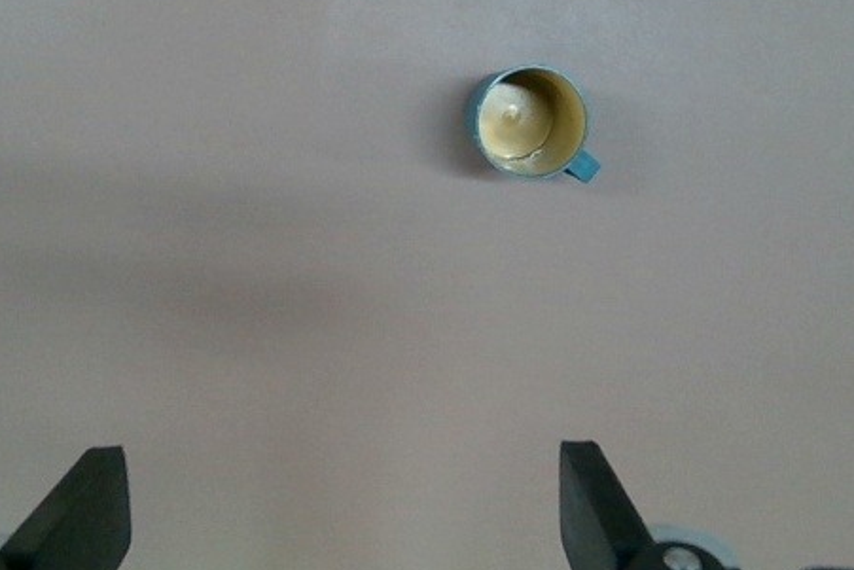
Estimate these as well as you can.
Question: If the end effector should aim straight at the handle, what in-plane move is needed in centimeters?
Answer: right 15.6 and up 3.2

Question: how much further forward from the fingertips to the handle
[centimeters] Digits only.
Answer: 38.3

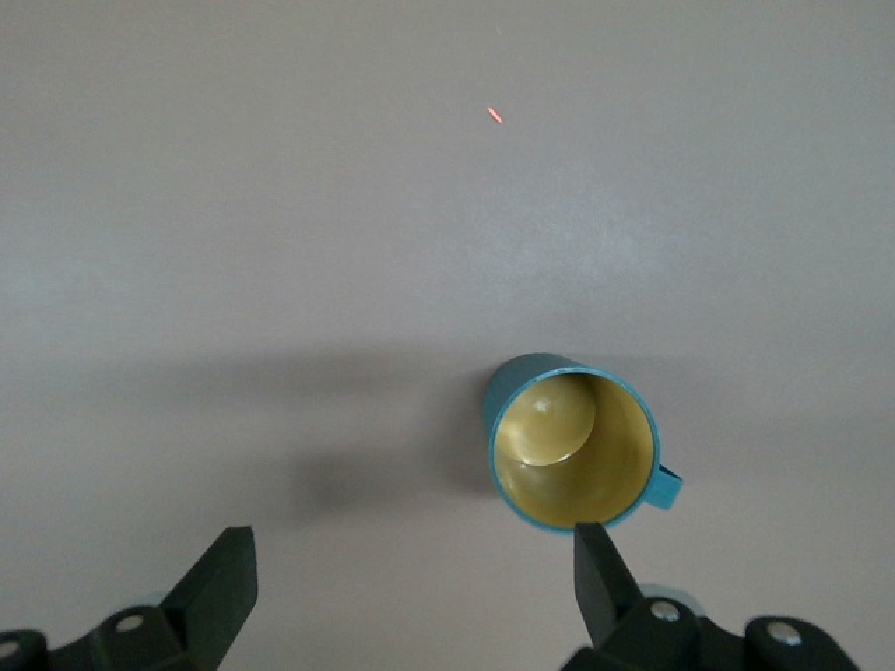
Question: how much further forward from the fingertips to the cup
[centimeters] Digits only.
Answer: 18.6

